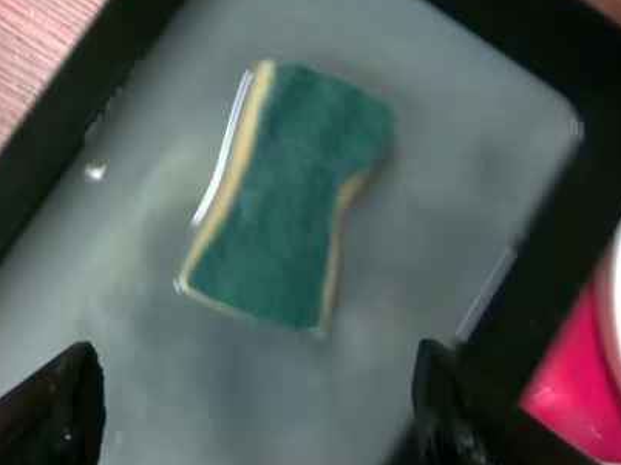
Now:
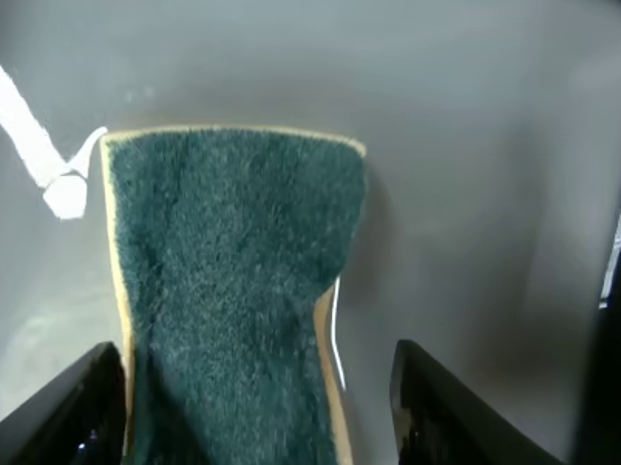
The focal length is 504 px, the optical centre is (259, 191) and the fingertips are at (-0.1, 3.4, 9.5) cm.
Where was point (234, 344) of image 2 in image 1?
[300, 181]
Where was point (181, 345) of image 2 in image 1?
[273, 172]
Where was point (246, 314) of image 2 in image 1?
[311, 170]
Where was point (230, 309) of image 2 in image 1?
[305, 164]
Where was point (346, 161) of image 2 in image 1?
[393, 113]
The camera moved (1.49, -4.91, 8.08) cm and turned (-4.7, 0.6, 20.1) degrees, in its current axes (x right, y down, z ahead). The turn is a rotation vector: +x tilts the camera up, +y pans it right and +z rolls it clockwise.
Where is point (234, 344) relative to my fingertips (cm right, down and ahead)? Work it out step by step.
In image 1: (300, 181)
Lens distortion: small
Corrected for the turn = (300, 181) rotated by (4.7, -0.6, -20.1) degrees = (282, 128)
Shift in y = 128 - 344 = -216 px
Pixels from centre = 128 - 191 = -63 px
Depth = (focal length × move down - pixels from centre × move ahead) / shift = (504 × (-4.91) - (-63) × 8.08) / (-216) = (-2474.64 - (-509.04)) / (-216) = -1965.6 / (-216) = 9.1 cm
Right of the camera = (x - centre x) × depth / focal length = (234 - 259) × 9.1 / 504 = -0.5 cm
Down from the camera = (y - centre y) × depth / focal length = (344 - 191) × 9.1 / 504 = 2.8 cm
Offset = (right, down, depth) - fingertips = (-0.5, 2.8, 9.1) - (-0.1, 3.4, 9.5) = (-0.4, -0.6, -0.4) cm
Would closing now pinch that exact spot? yes
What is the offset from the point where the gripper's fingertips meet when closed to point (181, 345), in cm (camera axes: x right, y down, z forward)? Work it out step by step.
In image 1: (273, 172)
Lens distortion: small
Corrected for the turn = (273, 172) rotated by (4.7, -0.6, -20.1) degrees = (253, 128)
Shift in y = 128 - 345 = -217 px
Pixels from centre = 128 - 191 = -63 px
Depth = (focal length × move down - pixels from centre × move ahead) / shift = (504 × (-4.91) - (-63) × 8.08) / (-217) = (-2474.64 - (-509.04)) / (-217) = -1965.6 / (-217) = 9.1 cm
Right of the camera = (x - centre x) × depth / focal length = (181 - 259) × 9.1 / 504 = -1.4 cm
Down from the camera = (y - centre y) × depth / focal length = (345 - 191) × 9.1 / 504 = 2.8 cm
Offset = (right, down, depth) - fingertips = (-1.4, 2.8, 9.1) - (-0.1, 3.4, 9.5) = (-1.3, -0.6, -0.4) cm
Would closing now pinch that exact spot? yes
